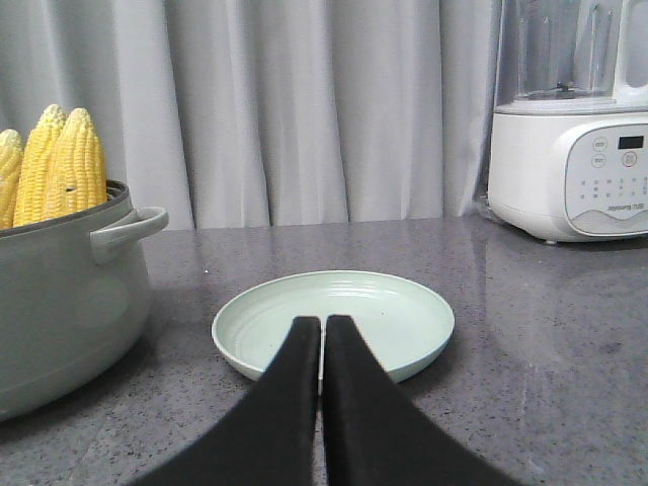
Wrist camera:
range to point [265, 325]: 443 mm
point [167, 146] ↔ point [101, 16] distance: 202 mm
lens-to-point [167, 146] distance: 771 mm
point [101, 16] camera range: 737 mm
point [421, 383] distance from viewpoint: 364 mm
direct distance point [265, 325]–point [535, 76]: 522 mm
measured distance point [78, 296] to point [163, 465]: 316 mm
